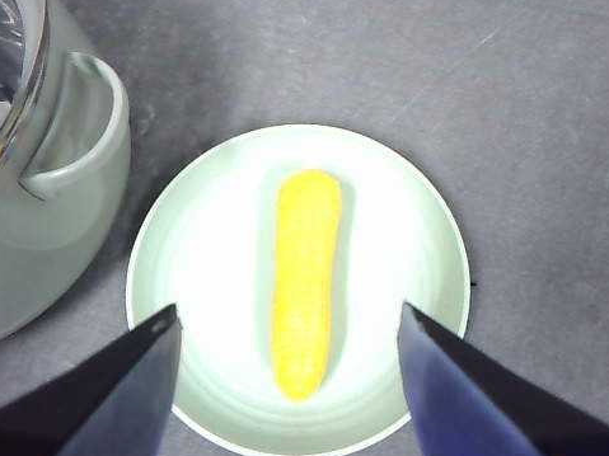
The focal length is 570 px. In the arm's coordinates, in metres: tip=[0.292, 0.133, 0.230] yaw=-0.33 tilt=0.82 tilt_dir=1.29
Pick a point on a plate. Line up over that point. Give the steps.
Plate: at (179, 249)
Where the gripper would land: (305, 413)
Offset right in the picture ≈ -0.080 m
Offset up in the picture ≈ 0.096 m
Picture right, in the arm's axes = (cos(yaw), sin(yaw)) = (cos(-0.33), sin(-0.33)) = (0.946, -0.324)
Picture up, in the arm's axes = (-sin(yaw), cos(yaw)) = (0.324, 0.946)
Move = offset right * picture right + offset up * picture up = -0.080 * (0.946, -0.324) + 0.096 * (0.324, 0.946) = (-0.045, 0.117) m
Goal = tip + move = (0.292, 0.133) + (-0.045, 0.117) = (0.247, 0.250) m
Distance to move = sqrt((-0.045)^2 + 0.117^2) = 0.125 m
Already lined up (within 0.02 m)? 0.125 >= 0.02, so no
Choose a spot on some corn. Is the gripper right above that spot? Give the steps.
Corn: at (304, 285)
Where the gripper would land: (305, 413)
Offset right in the picture ≈ -0.001 m
Offset up in the picture ≈ 0.063 m
Picture right, in the arm's axes = (cos(yaw), sin(yaw)) = (cos(-0.33), sin(-0.33)) = (0.946, -0.324)
Picture up, in the arm's axes = (-sin(yaw), cos(yaw)) = (0.324, 0.946)
Move = offset right * picture right + offset up * picture up = -0.001 * (0.946, -0.324) + 0.063 * (0.324, 0.946) = (0.019, 0.060) m
Goal = tip + move = (0.292, 0.133) + (0.019, 0.060) = (0.311, 0.193) m
Distance to move = sqrt(0.019^2 + 0.060^2) = 0.063 m
Lined up (within 0.02 m)? 0.063 >= 0.02, so no
